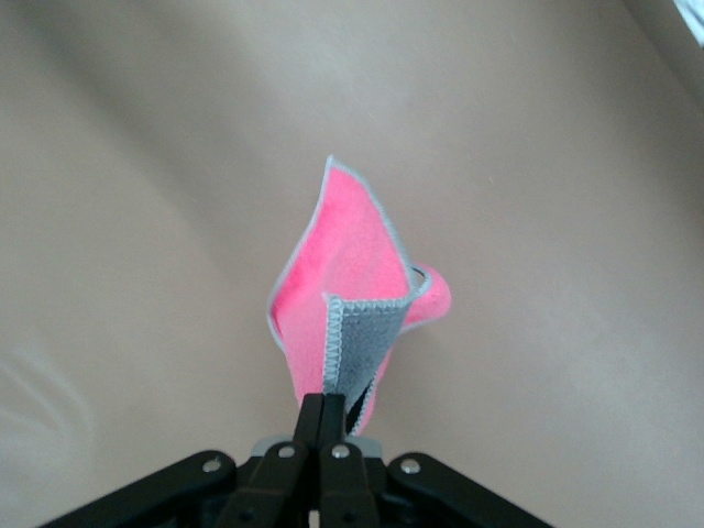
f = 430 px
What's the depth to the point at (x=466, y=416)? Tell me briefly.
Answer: Its depth is about 58.6cm.
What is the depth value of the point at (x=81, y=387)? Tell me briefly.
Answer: Around 58.9cm.
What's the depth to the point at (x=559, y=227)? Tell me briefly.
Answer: Around 53.9cm.
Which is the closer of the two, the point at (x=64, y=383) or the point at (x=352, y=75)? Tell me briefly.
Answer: The point at (x=352, y=75) is nearer.
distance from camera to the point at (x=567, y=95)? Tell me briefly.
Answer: Depth: 51.1cm.
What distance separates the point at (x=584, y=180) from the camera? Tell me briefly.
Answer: It's roughly 52.9cm from the lens.
